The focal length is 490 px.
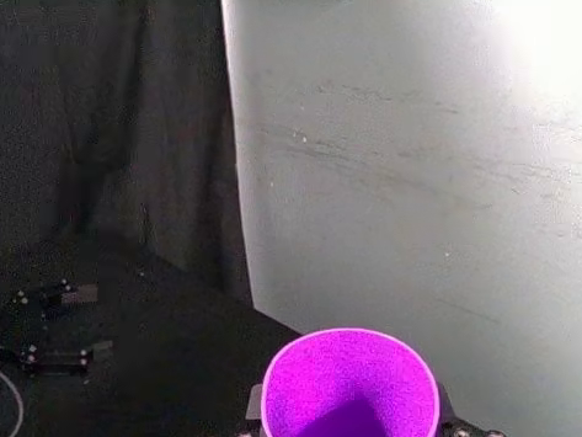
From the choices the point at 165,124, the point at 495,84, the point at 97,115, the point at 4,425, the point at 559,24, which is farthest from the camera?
the point at 165,124

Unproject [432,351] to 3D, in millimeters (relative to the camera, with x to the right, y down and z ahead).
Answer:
(257, 242, 866)

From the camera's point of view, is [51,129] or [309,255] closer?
[51,129]

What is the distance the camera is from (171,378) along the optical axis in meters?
0.57

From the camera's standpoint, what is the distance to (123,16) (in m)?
0.87

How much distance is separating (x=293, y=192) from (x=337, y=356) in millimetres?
838

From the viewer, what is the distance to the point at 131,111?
0.94m

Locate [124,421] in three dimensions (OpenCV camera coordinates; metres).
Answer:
(-0.174, 0.214, 0.513)

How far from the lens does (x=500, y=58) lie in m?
0.66

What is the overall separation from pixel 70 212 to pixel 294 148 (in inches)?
17.36

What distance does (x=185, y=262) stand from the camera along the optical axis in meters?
1.05

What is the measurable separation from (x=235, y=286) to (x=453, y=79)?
59.5cm

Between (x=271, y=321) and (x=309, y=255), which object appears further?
(x=309, y=255)

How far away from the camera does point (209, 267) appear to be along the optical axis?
1.05 m

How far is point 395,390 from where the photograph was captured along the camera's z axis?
0.15m

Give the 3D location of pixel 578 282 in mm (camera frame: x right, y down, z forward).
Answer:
(408, 91, 663)

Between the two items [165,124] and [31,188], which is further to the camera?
[165,124]

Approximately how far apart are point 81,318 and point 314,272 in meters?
0.48

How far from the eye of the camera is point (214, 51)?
2.994ft

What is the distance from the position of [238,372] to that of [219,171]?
1.596 feet

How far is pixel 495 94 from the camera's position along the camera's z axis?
2.207ft

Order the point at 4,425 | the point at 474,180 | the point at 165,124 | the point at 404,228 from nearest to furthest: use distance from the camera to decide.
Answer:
the point at 4,425, the point at 474,180, the point at 404,228, the point at 165,124

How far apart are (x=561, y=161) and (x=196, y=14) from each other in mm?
668
